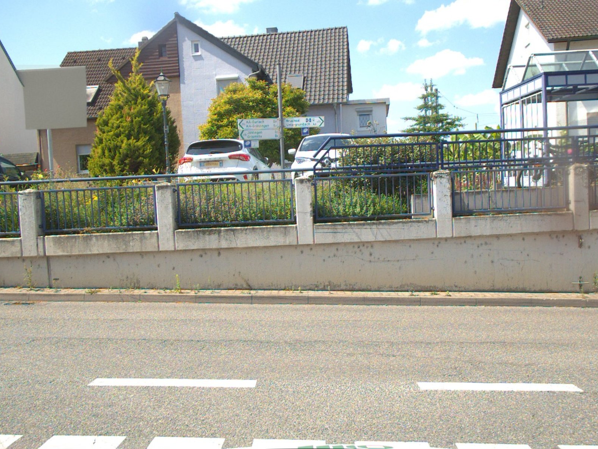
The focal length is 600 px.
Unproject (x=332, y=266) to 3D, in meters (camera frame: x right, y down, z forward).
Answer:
(0.62, 0.74, 11.21)

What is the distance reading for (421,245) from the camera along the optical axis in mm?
11143

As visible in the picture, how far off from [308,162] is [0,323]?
6.97 meters

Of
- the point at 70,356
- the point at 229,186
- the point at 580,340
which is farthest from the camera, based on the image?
the point at 229,186

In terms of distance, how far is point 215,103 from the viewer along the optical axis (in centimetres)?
2685

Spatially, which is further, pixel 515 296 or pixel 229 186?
pixel 229 186

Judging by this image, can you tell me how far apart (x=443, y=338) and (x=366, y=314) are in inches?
80.5

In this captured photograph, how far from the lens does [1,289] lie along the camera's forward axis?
443 inches

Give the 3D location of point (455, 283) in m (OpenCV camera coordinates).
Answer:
(2.91, 1.04, 11.18)

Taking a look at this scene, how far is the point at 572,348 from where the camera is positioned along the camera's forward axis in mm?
7198

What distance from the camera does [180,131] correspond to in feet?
104

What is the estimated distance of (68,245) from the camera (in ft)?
36.8

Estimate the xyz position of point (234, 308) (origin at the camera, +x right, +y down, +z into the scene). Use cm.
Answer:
(-109, 136, 1024)

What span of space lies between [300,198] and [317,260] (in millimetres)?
1162

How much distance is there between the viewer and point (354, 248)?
36.6ft

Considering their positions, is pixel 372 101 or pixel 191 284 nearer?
pixel 191 284

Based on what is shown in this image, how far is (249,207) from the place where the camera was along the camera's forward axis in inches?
453

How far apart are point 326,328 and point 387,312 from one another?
177 cm

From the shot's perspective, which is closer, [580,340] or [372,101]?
[580,340]

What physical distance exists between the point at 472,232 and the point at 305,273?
10.4 ft

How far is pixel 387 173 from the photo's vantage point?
11.6m

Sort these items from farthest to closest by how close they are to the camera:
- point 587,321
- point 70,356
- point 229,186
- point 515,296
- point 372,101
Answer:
point 372,101 → point 229,186 → point 515,296 → point 587,321 → point 70,356

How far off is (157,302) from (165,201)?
1.76 metres
